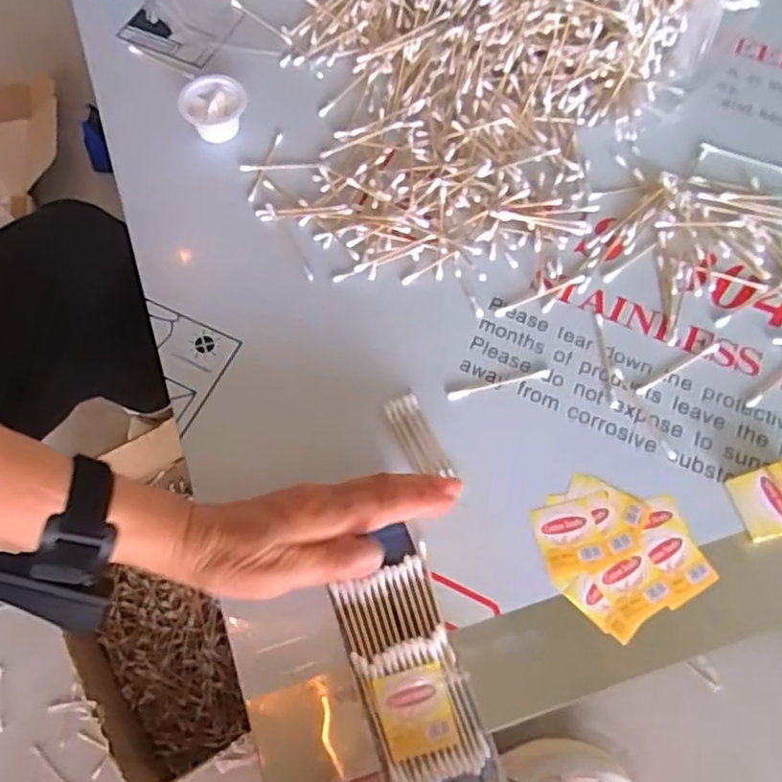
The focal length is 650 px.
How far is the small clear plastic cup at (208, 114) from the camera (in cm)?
54.3
